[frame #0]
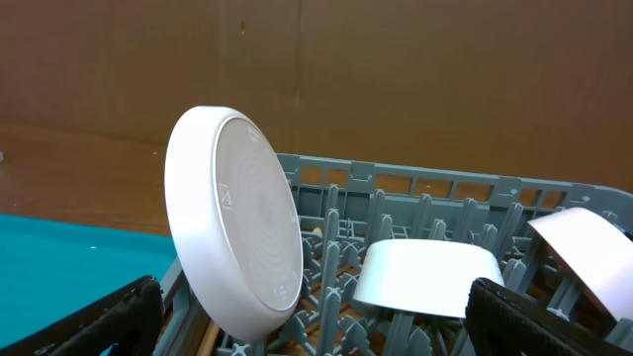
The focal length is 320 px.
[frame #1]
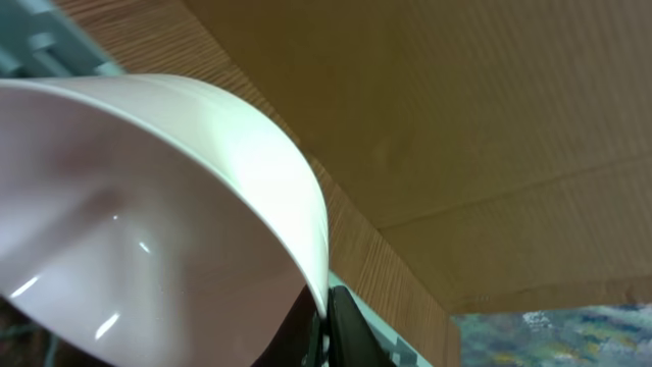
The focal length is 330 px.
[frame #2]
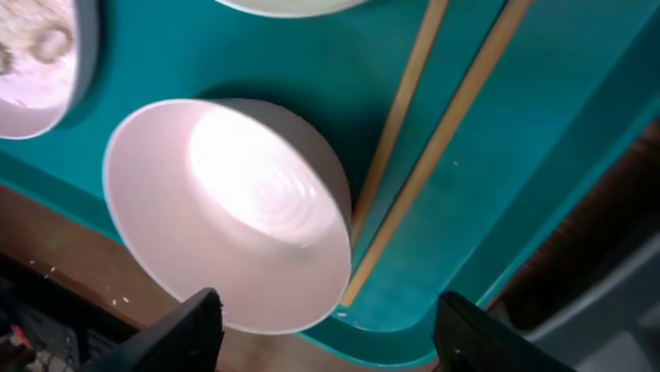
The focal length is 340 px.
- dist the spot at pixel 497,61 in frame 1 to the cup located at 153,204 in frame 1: 11.6 in
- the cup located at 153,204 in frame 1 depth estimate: 5.4 in
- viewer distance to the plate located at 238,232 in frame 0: 7.8 in
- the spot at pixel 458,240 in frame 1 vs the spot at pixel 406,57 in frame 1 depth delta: 4.6 in
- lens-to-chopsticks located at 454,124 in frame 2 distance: 5.4 in
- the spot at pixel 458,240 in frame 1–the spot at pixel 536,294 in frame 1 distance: 5.4 in
